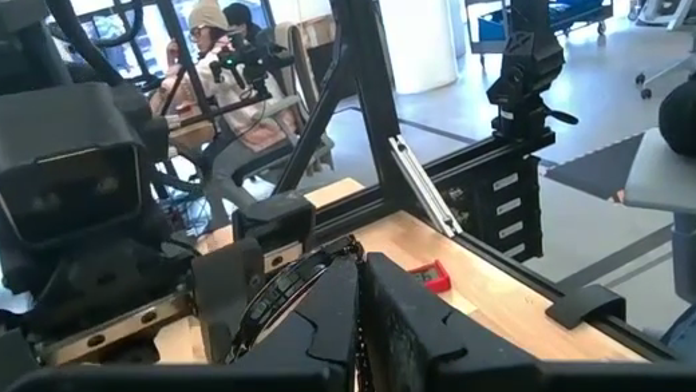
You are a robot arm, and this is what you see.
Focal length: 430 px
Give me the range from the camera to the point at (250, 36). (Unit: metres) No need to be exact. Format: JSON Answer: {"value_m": 2.1}
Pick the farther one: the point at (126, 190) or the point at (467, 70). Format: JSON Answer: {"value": "point at (467, 70)"}
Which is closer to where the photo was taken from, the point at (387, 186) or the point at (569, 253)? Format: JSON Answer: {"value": "point at (387, 186)"}
